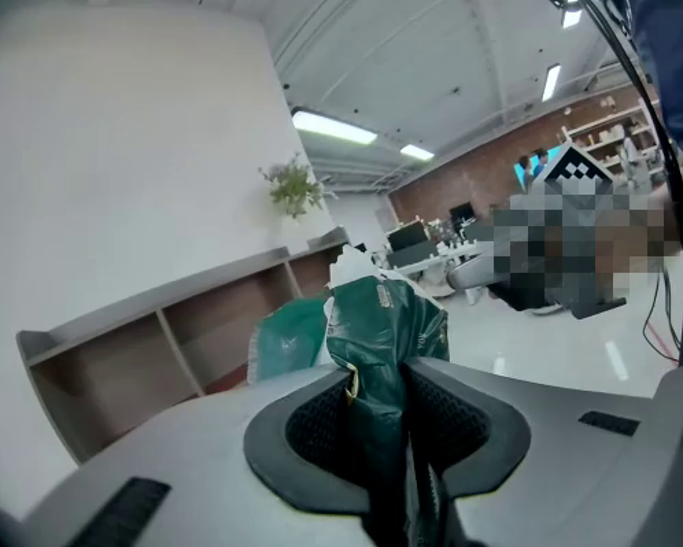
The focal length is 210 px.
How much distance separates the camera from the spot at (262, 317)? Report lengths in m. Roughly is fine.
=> It's 0.61 m away.
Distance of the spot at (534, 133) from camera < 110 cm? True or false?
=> false
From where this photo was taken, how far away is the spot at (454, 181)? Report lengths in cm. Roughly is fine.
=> Around 383 cm.
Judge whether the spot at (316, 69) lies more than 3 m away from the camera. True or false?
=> false
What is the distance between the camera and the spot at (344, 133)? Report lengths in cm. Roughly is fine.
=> Depth: 191 cm.
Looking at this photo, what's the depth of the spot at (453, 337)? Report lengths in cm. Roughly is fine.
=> 186 cm from the camera.
